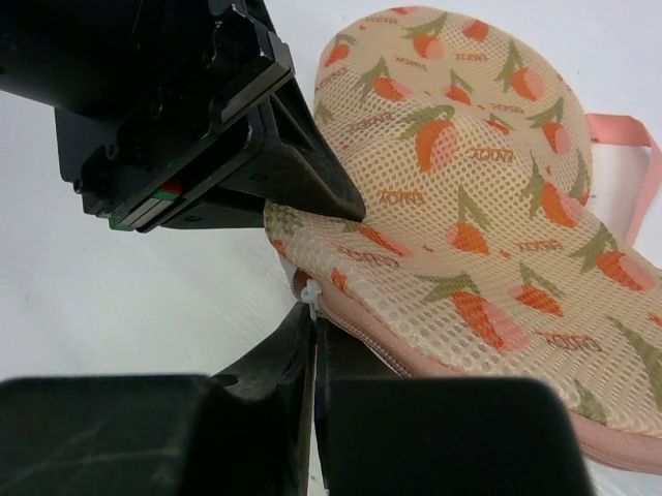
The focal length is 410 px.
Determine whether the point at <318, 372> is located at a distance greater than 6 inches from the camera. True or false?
False.

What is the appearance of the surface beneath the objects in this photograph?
The surface is plain and white or very light grey.

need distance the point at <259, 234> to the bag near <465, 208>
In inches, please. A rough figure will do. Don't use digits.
Six inches.

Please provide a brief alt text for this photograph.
Black robotic grippers are positioned at the edge of a cream mesh item with a printed pattern and pink trim.

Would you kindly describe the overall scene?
A pale yellow mesh item with an orange-and-green fruit or vegetable print and pink trim lies on the right side of the view. A black mechanical gripper reaches in from the upper left to its edge, while dark gripper fingers meet the same edge from below. The background is plain and light in colour.

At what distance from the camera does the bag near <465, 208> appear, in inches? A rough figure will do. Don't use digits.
Eight inches.

